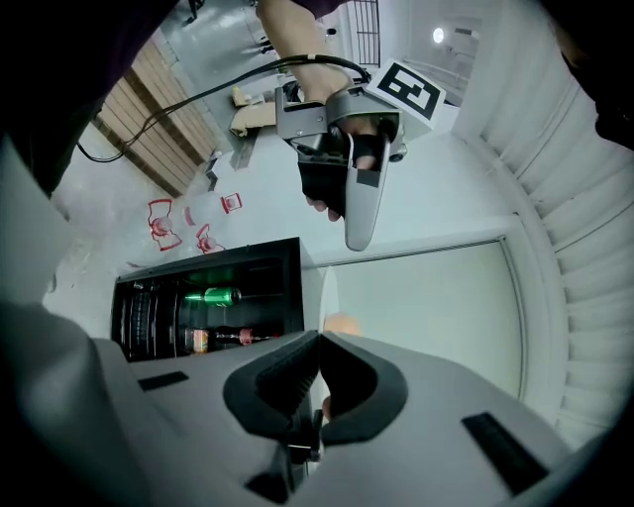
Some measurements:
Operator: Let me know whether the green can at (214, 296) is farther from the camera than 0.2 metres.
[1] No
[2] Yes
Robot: 2
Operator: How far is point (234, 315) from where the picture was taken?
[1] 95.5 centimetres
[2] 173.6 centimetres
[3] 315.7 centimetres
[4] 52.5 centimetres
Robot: 4
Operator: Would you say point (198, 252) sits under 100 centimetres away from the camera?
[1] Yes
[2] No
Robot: 1
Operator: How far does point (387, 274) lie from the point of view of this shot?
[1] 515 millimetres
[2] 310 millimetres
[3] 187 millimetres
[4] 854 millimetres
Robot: 4
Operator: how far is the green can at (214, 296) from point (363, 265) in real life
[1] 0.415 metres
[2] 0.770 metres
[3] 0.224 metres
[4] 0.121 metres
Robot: 2
